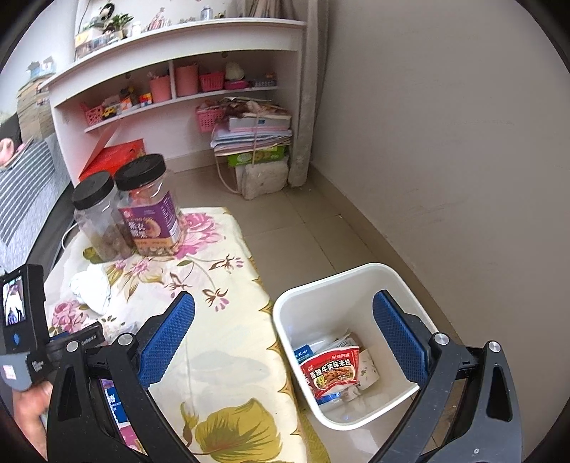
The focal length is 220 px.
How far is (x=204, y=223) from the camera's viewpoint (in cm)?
42.9

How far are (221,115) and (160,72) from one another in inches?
15.86

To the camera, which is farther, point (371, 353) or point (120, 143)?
point (120, 143)

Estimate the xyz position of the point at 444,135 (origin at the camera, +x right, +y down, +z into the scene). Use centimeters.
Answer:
(37.2, -22.7, 37.6)

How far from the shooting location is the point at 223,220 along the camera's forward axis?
17.57 inches

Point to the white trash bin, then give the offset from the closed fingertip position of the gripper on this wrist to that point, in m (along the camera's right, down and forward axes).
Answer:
(285, 313), offset (0.000, 0.091, 0.198)

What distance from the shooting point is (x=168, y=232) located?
332mm

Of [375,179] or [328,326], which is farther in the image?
[375,179]

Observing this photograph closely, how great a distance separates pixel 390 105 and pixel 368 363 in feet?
2.211

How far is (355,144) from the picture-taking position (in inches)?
27.74

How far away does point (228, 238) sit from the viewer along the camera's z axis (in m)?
0.408

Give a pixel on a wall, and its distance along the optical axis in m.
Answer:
(444,142), 0.383 m

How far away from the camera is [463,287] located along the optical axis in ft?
1.308

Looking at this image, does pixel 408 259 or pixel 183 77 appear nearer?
pixel 408 259

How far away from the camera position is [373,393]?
0.365m

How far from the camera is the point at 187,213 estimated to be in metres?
0.438

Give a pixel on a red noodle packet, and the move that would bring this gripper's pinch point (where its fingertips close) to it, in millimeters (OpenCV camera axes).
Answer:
[330, 366], offset (88, 226, 238)

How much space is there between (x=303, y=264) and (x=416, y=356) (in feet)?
2.107

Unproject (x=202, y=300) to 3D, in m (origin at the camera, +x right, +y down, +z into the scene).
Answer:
(-0.124, 0.102, 0.304)

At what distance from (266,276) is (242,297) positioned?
0.349m
